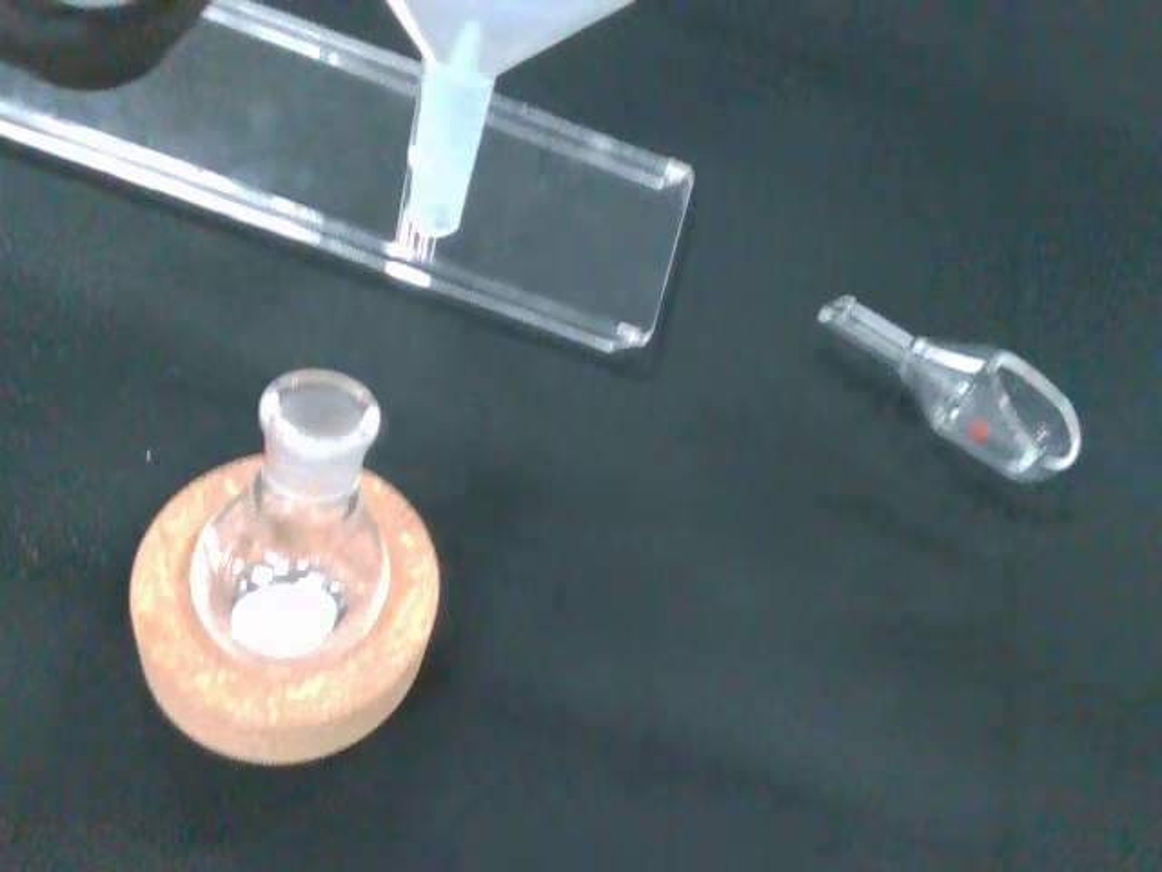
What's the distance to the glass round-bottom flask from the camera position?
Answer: 28.0 cm
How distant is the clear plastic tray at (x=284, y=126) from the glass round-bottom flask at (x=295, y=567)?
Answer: 20.8 cm
